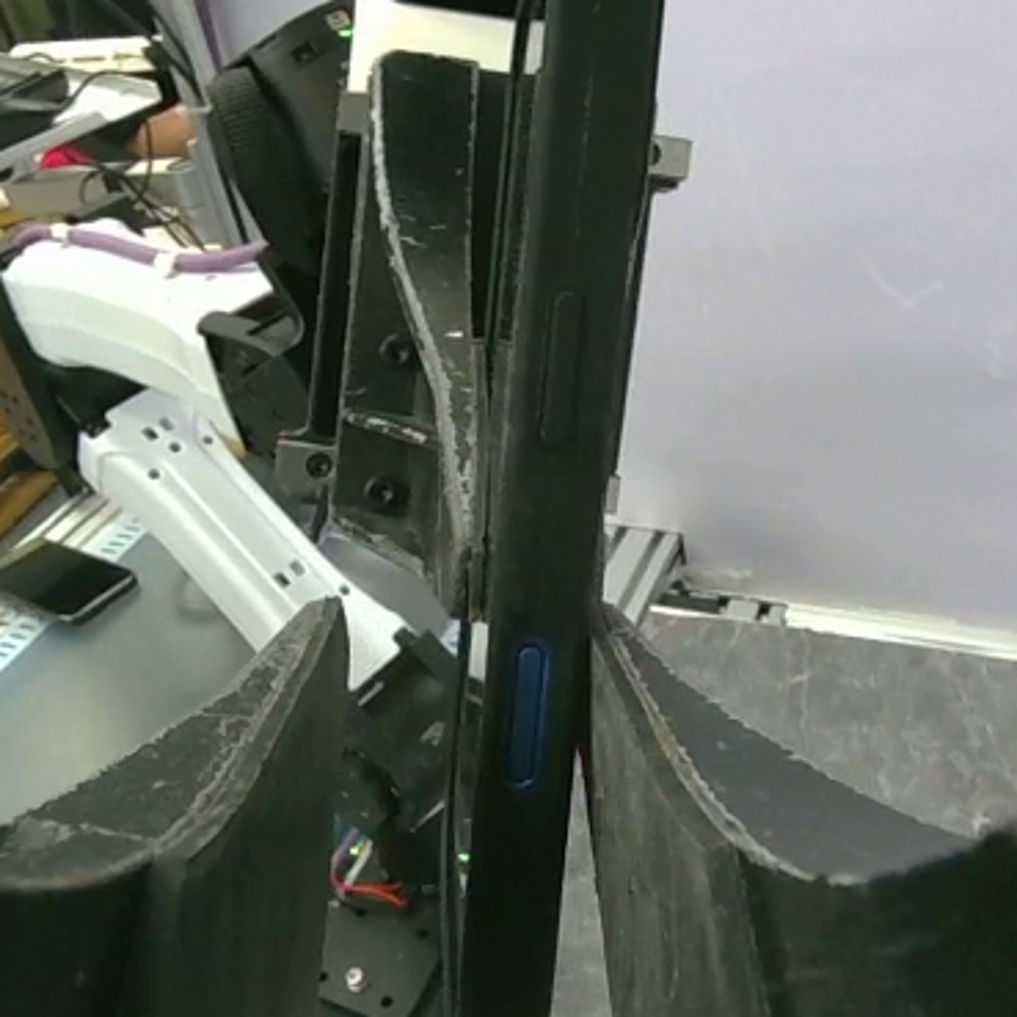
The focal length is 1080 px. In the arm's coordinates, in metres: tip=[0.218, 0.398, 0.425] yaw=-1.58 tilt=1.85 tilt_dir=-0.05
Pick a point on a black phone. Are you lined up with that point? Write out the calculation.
Black phone: at (571, 221)
Spot straight below the gripper: (463, 623)
Error right in the picture ≈ 0.022 m
Error up in the picture ≈ -0.002 m
Picture right, in the arm's axes = (cos(yaw), sin(yaw)) = (cos(-1.58), sin(-1.58)) = (-0.009, -1.000)
Picture up, in the arm's axes = (-sin(yaw), cos(yaw)) = (1.000, -0.009)
Move = error right × picture right + error up × picture up = 0.022 × (-0.009, -1.000) + (-0.002) × (1.000, -0.009) = (-0.002, -0.022) m
Goal = tip + move = (0.218, 0.398) + (-0.002, -0.022) = (0.216, 0.376) m
Distance to move = √((-0.002)² + (-0.022)²) = 0.022 m
Lined up (within 0.02 m)? 0.022 ≥ 0.02, so no
